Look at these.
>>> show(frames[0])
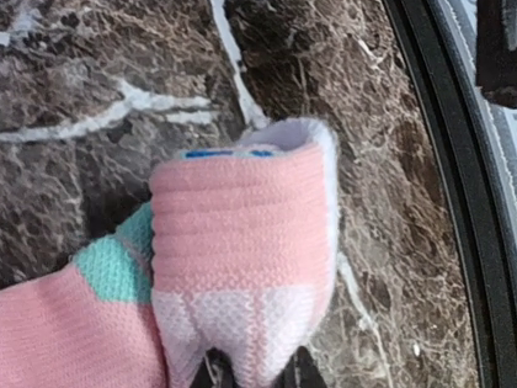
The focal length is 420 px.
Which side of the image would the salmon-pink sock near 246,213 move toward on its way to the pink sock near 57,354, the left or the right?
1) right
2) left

2) left

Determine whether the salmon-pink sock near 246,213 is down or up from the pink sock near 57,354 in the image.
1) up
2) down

1) up

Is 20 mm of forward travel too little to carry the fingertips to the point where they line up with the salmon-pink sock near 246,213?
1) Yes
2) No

2) No

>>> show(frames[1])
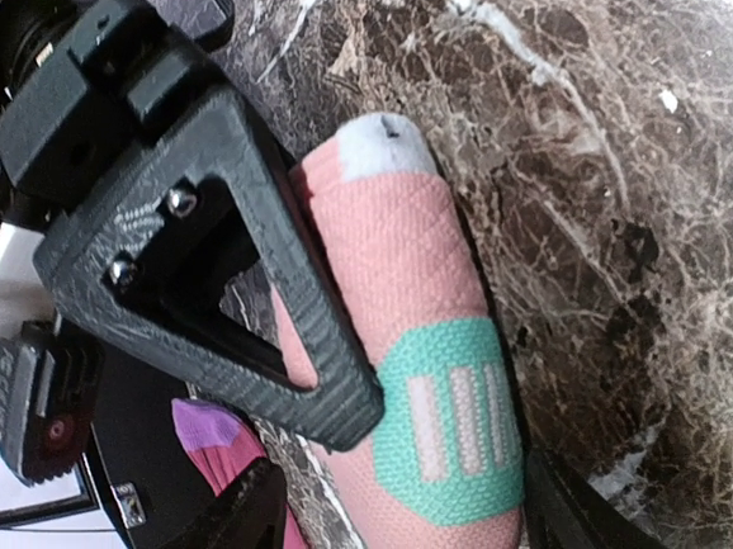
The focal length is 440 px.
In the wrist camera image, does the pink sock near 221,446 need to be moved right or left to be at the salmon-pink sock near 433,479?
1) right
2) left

1) right

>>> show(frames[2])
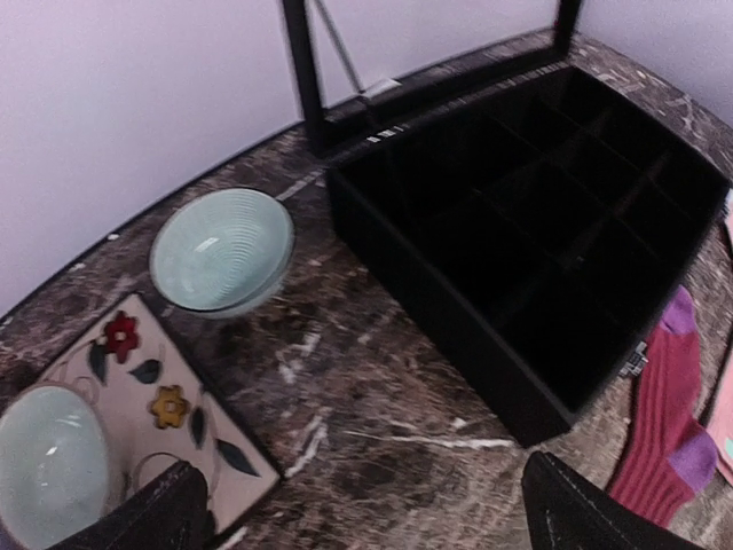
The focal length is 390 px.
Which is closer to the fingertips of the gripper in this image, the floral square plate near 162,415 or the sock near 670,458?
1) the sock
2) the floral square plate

2) the floral square plate

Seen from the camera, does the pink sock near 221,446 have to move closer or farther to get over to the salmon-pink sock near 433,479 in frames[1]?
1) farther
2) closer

2) closer

